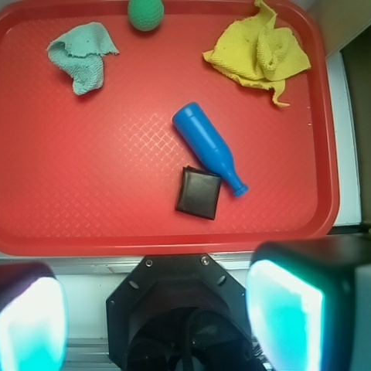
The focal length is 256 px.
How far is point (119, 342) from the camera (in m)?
0.249
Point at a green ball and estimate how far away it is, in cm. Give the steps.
Pixel: (145, 13)
Edges: (128, 15), (164, 15)
Size in the image = 164 − 128 = 36 px
Physical size ≈ 4.0 cm
Depth = focal length × physical size / size in the image = 256 × 4.0 / 36 = 28.4 cm
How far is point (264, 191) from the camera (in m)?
0.289
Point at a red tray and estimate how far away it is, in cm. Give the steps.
Pixel: (77, 193)
Edges: (155, 31), (155, 253)
Size in the image = 253 − 31 = 222 px
Physical size ≈ 25.9 cm
Depth = focal length × physical size / size in the image = 256 × 25.9 / 222 = 29.9 cm
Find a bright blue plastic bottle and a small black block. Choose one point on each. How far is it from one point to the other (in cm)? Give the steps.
Bright blue plastic bottle: pixel (209, 146), depth ≈ 26.5 cm
Small black block: pixel (199, 193), depth ≈ 26.5 cm
Difference in the image plane ≈ 5.0 cm
Depth difference = 26.5 − 26.5 = 0.0 cm
Straight-line distance = √(difference in the image plane² + depth difference²) = √(5.0² + 0.0²) = 5.0 cm
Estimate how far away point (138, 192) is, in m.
0.284
